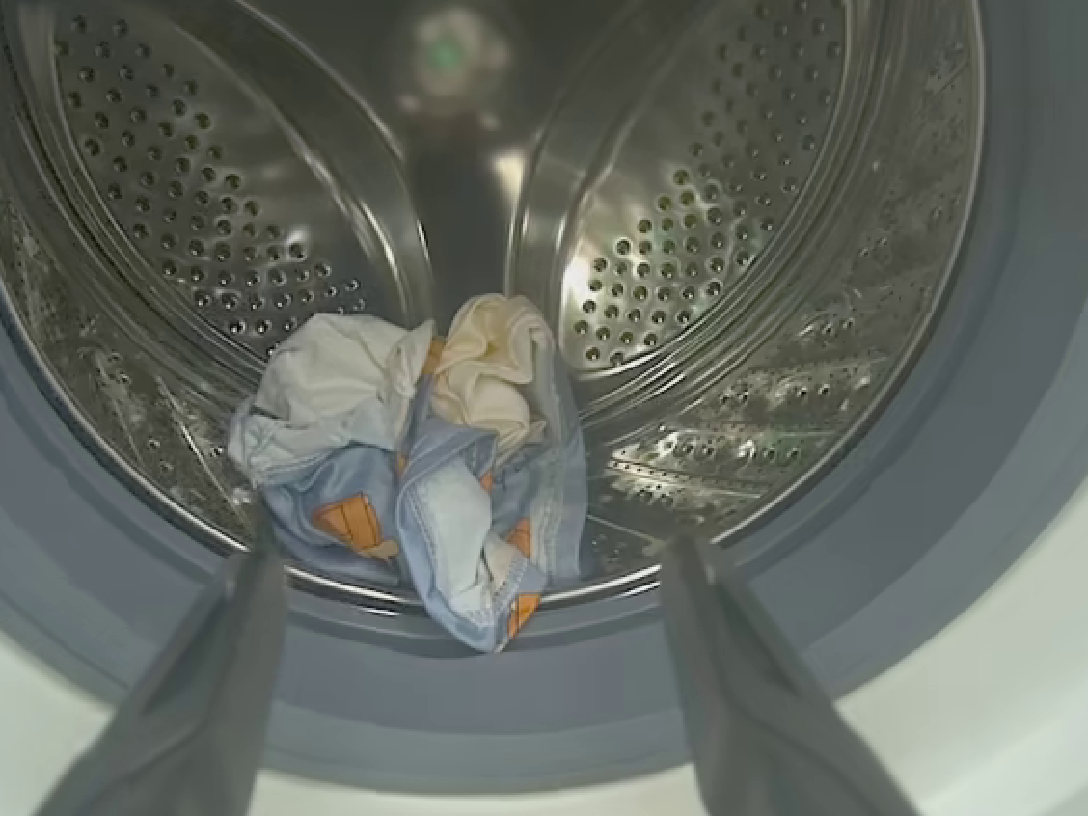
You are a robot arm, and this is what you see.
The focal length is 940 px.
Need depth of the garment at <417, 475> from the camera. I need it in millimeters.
~367 millimeters.
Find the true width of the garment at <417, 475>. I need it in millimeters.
~139 millimeters.
